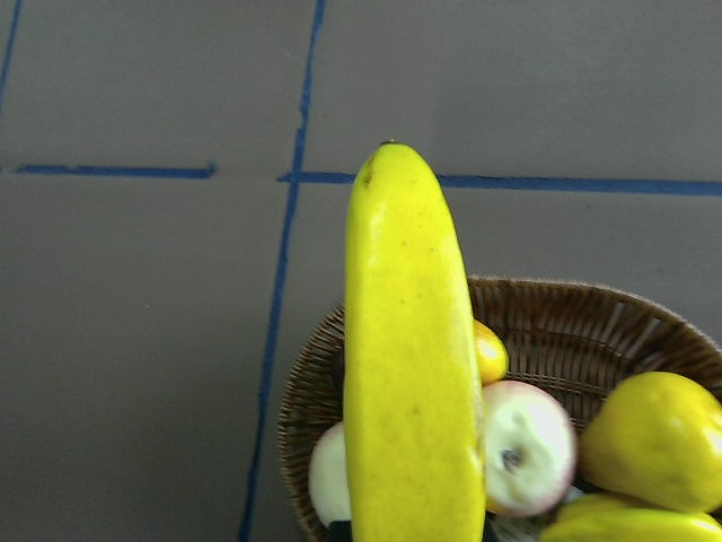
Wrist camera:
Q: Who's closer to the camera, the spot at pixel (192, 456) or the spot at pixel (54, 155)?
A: spot at pixel (192, 456)
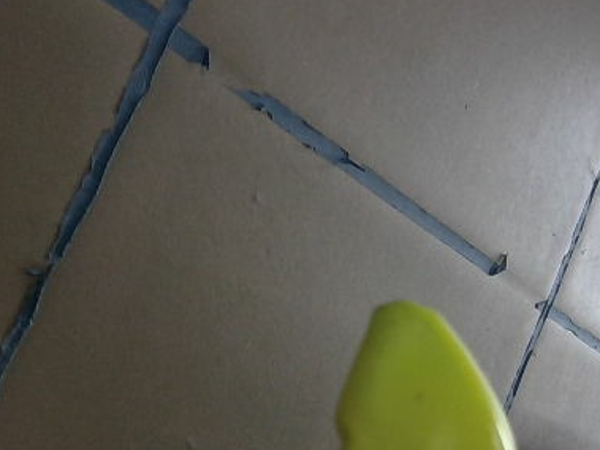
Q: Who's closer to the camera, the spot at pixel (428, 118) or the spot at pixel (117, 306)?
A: spot at pixel (117, 306)
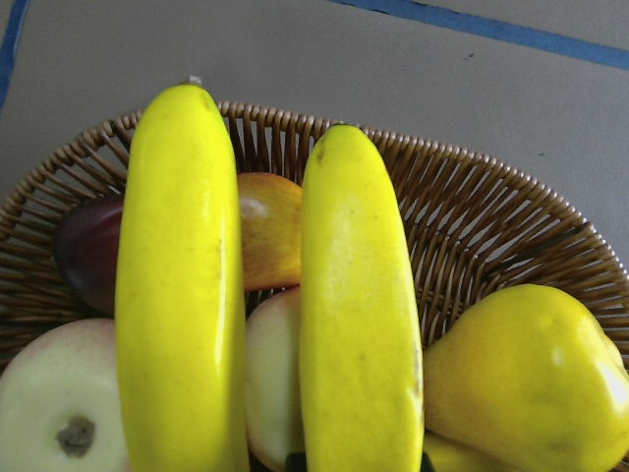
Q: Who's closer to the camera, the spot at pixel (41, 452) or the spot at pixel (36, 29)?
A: spot at pixel (41, 452)
